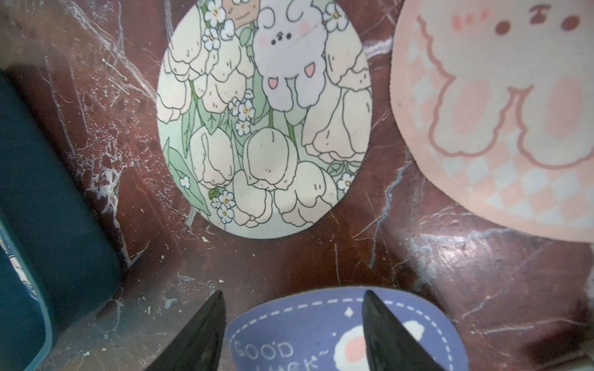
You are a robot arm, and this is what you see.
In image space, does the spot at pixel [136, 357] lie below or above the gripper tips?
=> The spot at pixel [136, 357] appears below the gripper tips in the 2D image.
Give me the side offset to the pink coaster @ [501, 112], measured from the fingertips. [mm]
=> Best guess: 109 mm right.
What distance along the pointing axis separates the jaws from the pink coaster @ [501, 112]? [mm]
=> Looks like 51 mm.
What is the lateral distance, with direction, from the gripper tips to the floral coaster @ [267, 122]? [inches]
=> Estimate: 0.8 in left.
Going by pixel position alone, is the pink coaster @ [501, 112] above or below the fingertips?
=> The pink coaster @ [501, 112] appears above the fingertips in the image.
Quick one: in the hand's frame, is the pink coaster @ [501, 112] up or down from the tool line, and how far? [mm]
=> Go 70 mm up.
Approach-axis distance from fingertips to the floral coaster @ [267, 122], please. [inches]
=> Approx. 3.7 in.
